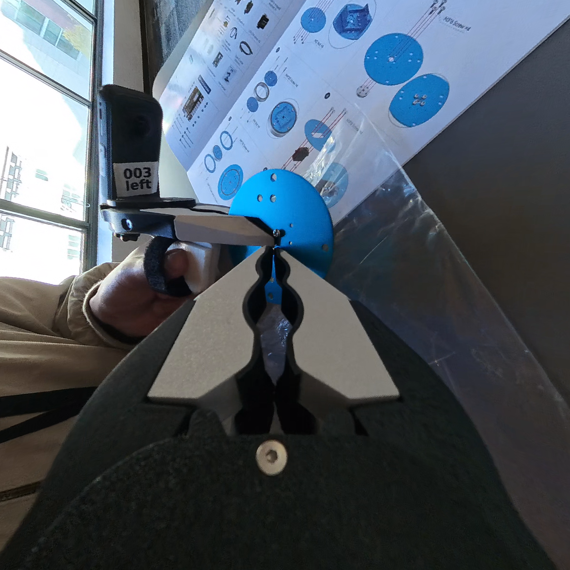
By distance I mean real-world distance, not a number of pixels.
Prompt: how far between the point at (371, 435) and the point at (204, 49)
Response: 0.445 m

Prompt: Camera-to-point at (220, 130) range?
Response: 0.296 m

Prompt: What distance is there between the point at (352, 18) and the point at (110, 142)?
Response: 0.220 m

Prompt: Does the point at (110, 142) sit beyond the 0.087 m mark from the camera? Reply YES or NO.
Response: YES

